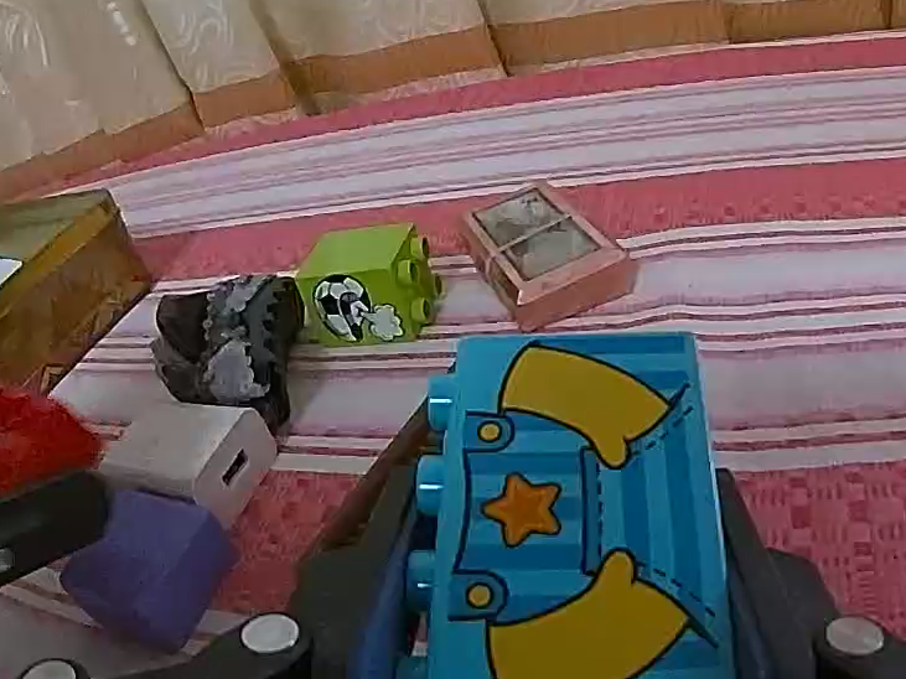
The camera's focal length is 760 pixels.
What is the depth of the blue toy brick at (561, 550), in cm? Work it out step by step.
Real span ≈ 3.8 cm
Edges: (432, 553), (723, 547)
Span in the image = √((723 − 432)² + (553 − 547)²) = 291 px
Distance from the camera = focal length × real span / span in the image = 760 × 3.8 / 291 = 9.9 cm
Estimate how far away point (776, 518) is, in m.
0.17
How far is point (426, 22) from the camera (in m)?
0.48
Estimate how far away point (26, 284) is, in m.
0.27
